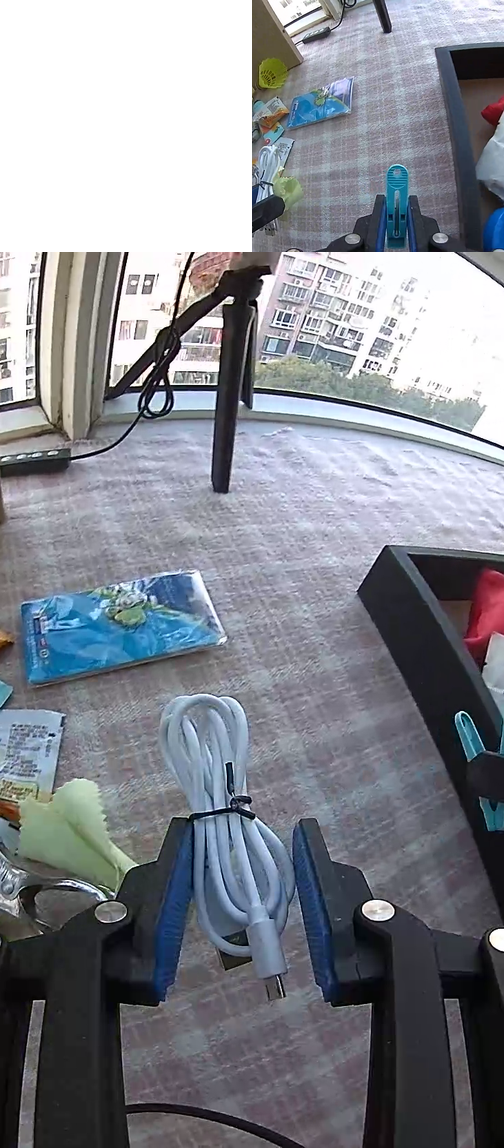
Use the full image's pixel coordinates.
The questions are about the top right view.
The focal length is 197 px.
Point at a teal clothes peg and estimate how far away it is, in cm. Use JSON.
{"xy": [396, 208], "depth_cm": 10.7}
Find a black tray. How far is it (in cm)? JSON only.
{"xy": [455, 134], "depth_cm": 14.1}
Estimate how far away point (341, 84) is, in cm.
24.5
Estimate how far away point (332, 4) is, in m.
0.296
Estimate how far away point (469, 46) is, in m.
0.169
